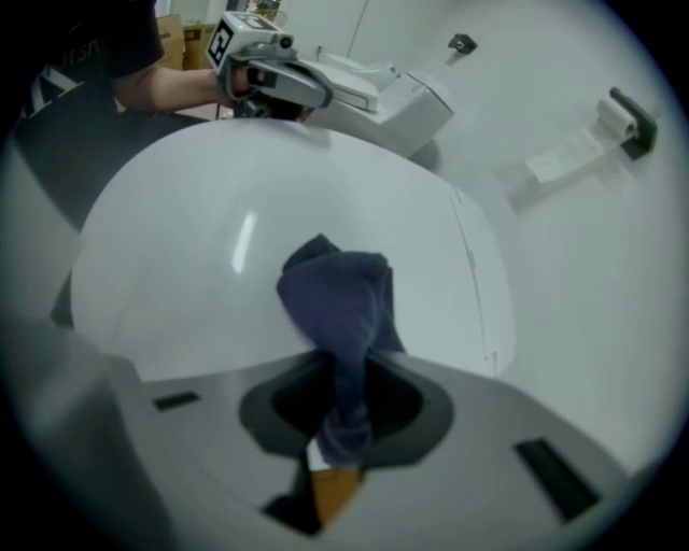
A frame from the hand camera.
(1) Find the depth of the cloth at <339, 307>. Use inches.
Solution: 4.1 in
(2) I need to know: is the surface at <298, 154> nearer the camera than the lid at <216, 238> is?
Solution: no
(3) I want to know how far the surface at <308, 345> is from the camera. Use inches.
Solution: 4.4 in
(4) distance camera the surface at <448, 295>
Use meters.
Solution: 0.188 m
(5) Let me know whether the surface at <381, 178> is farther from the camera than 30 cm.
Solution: no
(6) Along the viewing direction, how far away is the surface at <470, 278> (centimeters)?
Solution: 22.3 cm
